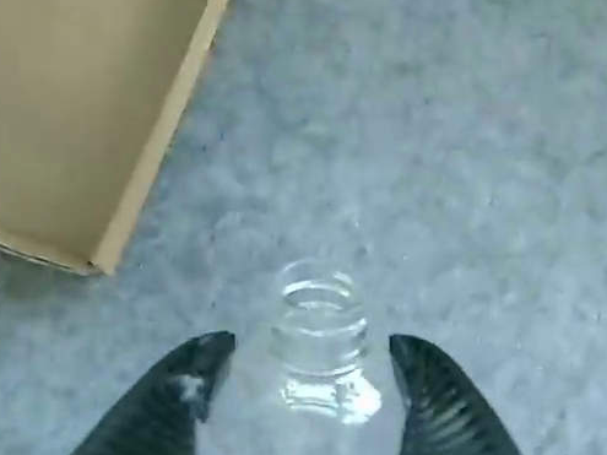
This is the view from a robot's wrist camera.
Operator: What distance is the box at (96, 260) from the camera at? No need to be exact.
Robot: 160 mm
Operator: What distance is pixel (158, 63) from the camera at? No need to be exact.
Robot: 212 mm
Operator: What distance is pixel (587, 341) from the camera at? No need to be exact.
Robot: 258 mm
